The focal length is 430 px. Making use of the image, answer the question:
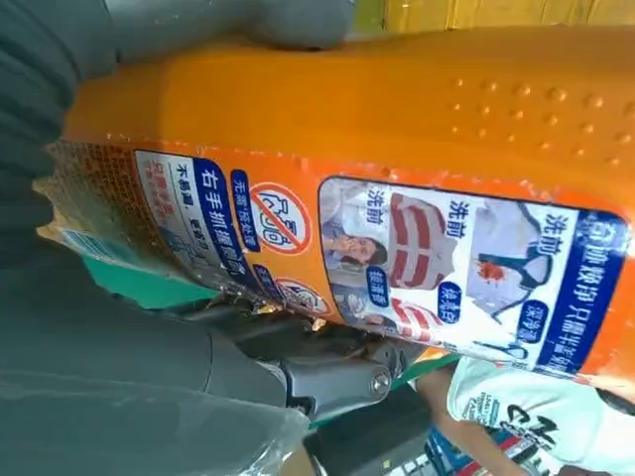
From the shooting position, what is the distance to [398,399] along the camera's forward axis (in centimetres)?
79.0

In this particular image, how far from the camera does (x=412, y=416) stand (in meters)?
0.77

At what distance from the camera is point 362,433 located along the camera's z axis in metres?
0.76

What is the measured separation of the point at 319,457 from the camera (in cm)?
75.9
